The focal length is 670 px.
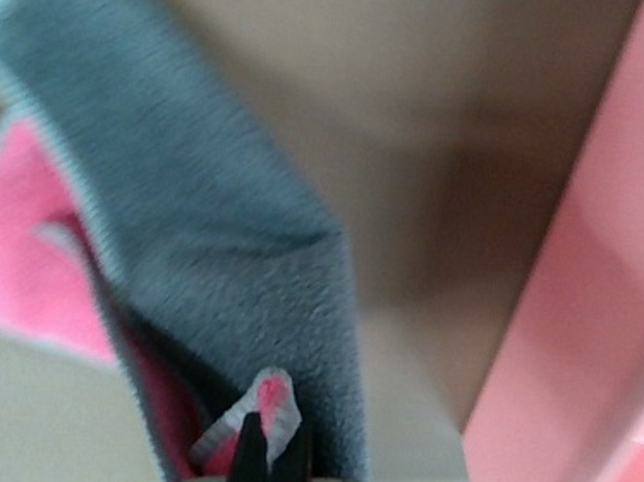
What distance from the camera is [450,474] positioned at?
408 mm

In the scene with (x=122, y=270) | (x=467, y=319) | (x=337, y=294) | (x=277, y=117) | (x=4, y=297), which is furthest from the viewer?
(x=467, y=319)

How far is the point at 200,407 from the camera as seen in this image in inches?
7.23

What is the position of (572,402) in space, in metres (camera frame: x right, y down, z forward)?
(0.095, 0.061, 0.254)

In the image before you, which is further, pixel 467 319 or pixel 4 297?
pixel 467 319

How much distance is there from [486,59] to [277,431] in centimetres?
15.0

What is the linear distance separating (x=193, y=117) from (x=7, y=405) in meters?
0.194

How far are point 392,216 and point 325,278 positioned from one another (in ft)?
0.301

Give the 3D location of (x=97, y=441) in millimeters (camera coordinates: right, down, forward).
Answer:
(-117, 104, 349)

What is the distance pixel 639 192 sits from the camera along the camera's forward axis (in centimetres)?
21.7

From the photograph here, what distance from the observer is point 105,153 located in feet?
0.707

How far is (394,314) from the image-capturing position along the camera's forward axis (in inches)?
12.21

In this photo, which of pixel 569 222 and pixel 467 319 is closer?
pixel 569 222

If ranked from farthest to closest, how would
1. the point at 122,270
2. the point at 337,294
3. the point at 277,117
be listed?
the point at 277,117 > the point at 122,270 > the point at 337,294

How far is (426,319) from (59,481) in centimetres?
22.3

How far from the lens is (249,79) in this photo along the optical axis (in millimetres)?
226

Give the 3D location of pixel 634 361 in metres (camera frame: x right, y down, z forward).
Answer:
(0.102, 0.039, 0.216)

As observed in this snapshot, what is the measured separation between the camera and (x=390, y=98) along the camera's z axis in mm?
237

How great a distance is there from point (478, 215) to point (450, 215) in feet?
0.039

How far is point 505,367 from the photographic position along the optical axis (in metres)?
0.322

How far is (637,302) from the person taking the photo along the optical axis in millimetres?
216

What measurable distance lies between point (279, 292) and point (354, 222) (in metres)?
0.093

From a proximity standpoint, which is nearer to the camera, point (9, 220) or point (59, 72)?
point (59, 72)
